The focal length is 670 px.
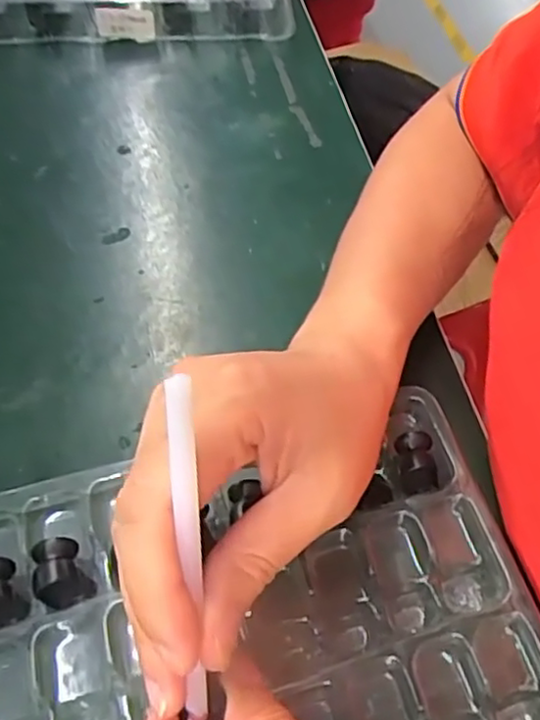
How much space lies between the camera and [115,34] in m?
0.514

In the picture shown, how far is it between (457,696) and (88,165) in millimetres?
362

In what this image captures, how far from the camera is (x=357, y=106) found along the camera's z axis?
0.717m

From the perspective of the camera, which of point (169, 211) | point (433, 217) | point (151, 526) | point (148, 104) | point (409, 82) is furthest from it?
point (409, 82)

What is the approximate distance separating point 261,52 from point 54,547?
0.404 meters

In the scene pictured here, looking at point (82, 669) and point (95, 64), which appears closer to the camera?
point (82, 669)

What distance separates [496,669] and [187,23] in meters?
0.489

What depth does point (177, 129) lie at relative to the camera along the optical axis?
45.3 centimetres

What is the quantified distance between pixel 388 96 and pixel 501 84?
466 mm

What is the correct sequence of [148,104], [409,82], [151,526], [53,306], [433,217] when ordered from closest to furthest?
[151,526] → [433,217] → [53,306] → [148,104] → [409,82]

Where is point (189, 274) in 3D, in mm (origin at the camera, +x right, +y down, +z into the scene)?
(-43, -48, 376)

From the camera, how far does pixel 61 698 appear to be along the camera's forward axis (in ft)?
0.816

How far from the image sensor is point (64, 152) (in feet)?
1.456

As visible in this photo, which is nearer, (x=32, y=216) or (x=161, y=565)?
(x=161, y=565)

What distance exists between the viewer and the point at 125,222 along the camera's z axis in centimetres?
40.2

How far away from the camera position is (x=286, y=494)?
0.680 ft

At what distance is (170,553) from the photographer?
17.8cm

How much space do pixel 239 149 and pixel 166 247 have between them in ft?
0.328

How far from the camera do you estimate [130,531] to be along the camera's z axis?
0.176 meters

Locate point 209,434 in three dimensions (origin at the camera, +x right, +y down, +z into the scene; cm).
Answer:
(-1.6, 2.0, 18.7)

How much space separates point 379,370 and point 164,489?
0.099 meters

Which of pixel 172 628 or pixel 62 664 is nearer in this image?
pixel 172 628

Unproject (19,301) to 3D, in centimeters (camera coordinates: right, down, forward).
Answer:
(-13.0, -3.2, 37.0)
